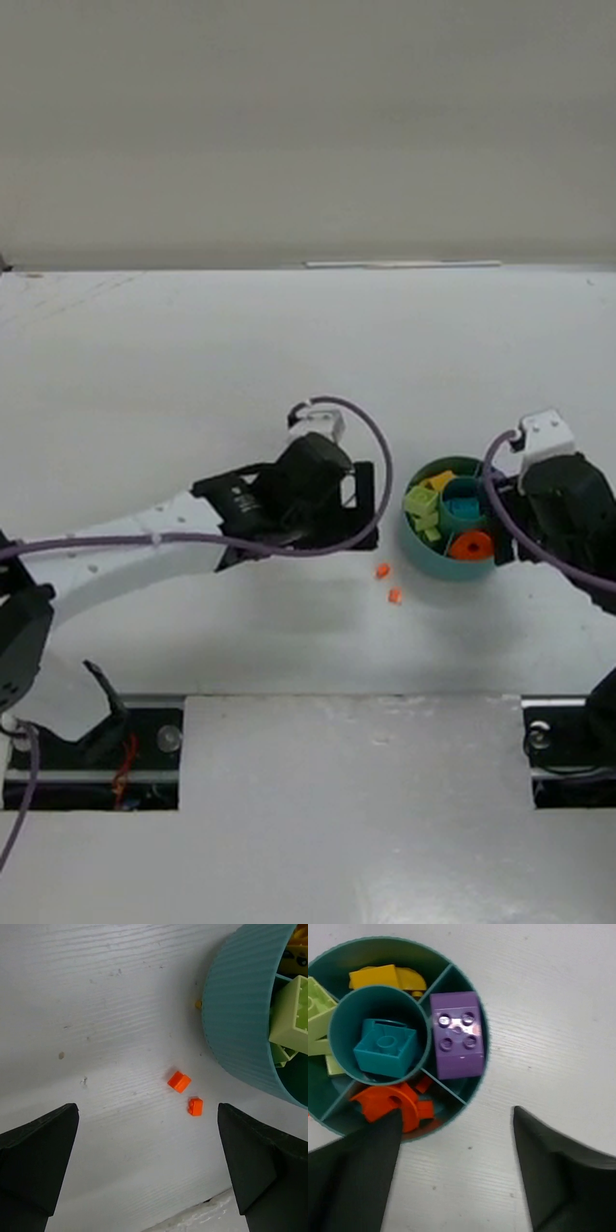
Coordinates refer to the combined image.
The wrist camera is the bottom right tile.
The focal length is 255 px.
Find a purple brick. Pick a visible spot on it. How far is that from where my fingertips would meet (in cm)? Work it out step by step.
Where the fingertips would meet: at (457, 1112), depth ~ 14.9 cm
Purple brick: at (459, 1034), depth ~ 17.0 cm
Ahead = object depth - fingertip depth = 17.0 - 14.9 = 2.1 cm
Right of the fingertips ~ 0.0 cm
Down from the fingertips ~ -4.9 cm
Straight-line distance = sqrt(ahead**2 + right**2 + down**2) = sqrt(2.1**2 + 0.0**2 + (-4.9)**2) = 5.3 cm
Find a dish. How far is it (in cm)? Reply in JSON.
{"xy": [420, 953], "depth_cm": 18.9}
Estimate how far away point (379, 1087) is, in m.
0.19
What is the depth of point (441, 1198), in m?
0.28
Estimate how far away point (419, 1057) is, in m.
0.18
